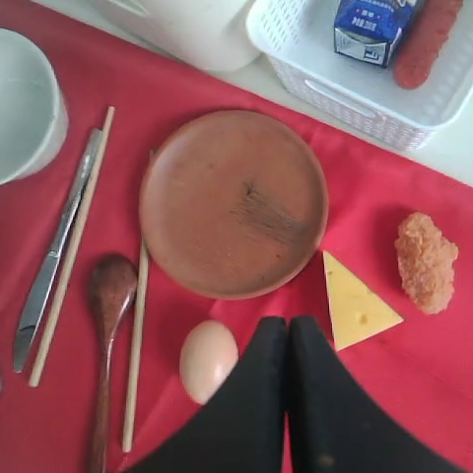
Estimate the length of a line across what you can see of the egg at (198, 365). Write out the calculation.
Actual size ≈ 4.9 cm
Edges: (183, 385), (228, 329)
Size in pixels = sqrt((228 - 183)^2 + (385 - 329)^2) = 72 px
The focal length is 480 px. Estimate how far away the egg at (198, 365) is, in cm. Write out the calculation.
Distance = focal length * actual size / size in pixels = 480 * 4.9 / 72 = 32.7 cm
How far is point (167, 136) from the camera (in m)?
0.402
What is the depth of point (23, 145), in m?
0.413
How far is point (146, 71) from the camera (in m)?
0.410
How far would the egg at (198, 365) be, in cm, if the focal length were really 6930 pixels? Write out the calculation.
Distance = focal length * actual size / size in pixels = 6930 * 4.9 / 72 = 471.6 cm
